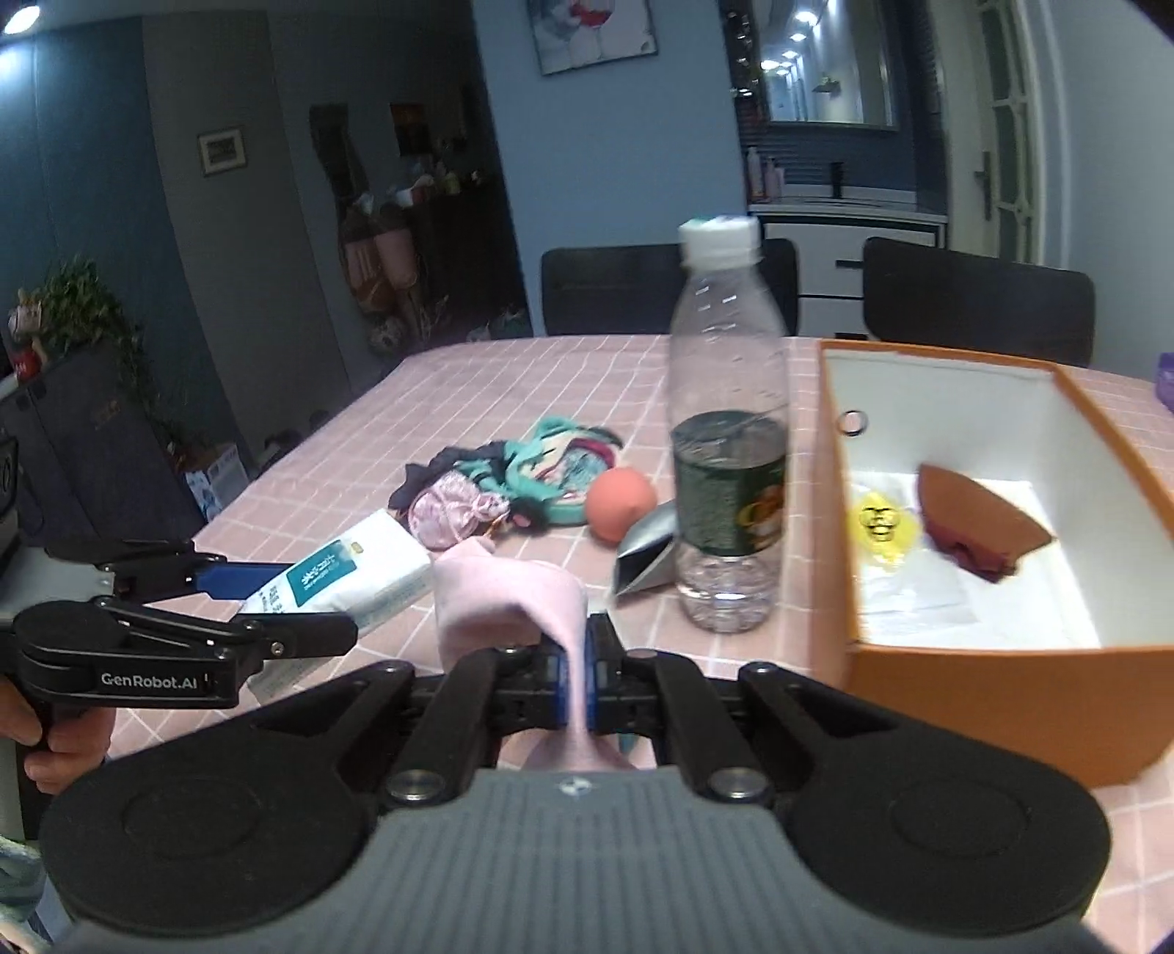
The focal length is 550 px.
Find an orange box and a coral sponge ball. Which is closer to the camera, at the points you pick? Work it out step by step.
Orange box: pixel (954, 705), depth ≈ 15.4 cm
Coral sponge ball: pixel (621, 503), depth ≈ 37.0 cm
Compare the depths: 15.4 < 37.0
Answer: orange box
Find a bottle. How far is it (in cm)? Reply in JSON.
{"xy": [727, 441], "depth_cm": 24.1}
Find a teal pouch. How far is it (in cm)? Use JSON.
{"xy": [566, 463], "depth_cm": 45.2}
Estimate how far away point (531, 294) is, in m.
2.173
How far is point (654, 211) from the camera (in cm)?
180.4
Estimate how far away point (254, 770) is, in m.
0.056
